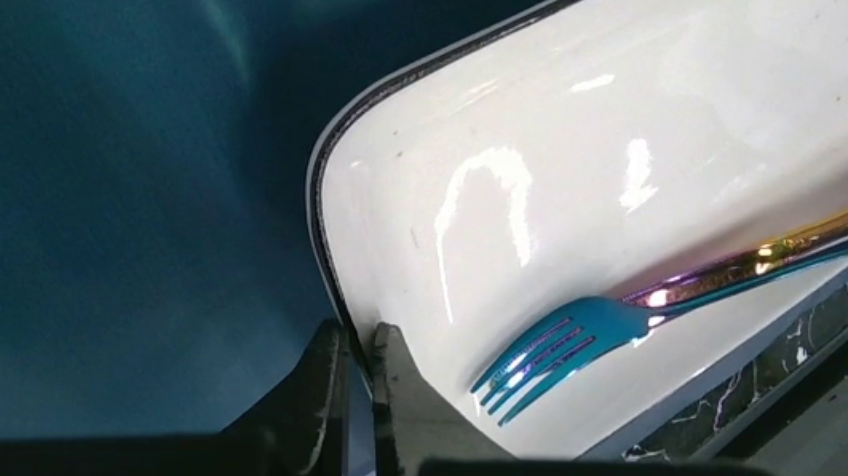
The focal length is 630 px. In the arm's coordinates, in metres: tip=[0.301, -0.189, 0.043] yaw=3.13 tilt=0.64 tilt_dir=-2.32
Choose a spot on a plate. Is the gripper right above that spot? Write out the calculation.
Plate: pixel (677, 112)
Where the gripper would land: (318, 289)
Error right in the picture ≈ 0.115 m
Error up in the picture ≈ 0.043 m
Picture right, in the arm's axes = (cos(yaw), sin(yaw)) = (cos(3.13), sin(3.13)) = (-1.000, 0.012)
Picture up, in the arm's axes = (-sin(yaw), cos(yaw)) = (-0.012, -1.000)
Move = error right × picture right + error up × picture up = 0.115 × (-1.000, 0.012) + 0.043 × (-0.012, -1.000) = (-0.116, -0.042) m
Goal = tip + move = (0.301, -0.189) + (-0.116, -0.042) = (0.185, -0.231) m
Length of the move = √((-0.116)² + (-0.042)²) = 0.123 m
Lined up (within 0.02 m)? 0.123 ≥ 0.02, so no
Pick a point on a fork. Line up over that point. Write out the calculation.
Fork: pixel (588, 328)
Where the gripper would land: (318, 289)
Error right in the picture ≈ 0.084 m
Error up in the picture ≈ -0.022 m
Picture right, in the arm's axes = (cos(yaw), sin(yaw)) = (cos(3.13), sin(3.13)) = (-1.000, 0.012)
Picture up, in the arm's axes = (-sin(yaw), cos(yaw)) = (-0.012, -1.000)
Move = error right × picture right + error up × picture up = 0.084 × (-1.000, 0.012) + (-0.022) × (-0.012, -1.000) = (-0.084, 0.023) m
Goal = tip + move = (0.301, -0.189) + (-0.084, 0.023) = (0.217, -0.166) m
Length of the move = √((-0.084)² + 0.023²) = 0.087 m
Lined up before moving (within 0.02 m)? 0.087 ≥ 0.02, so no
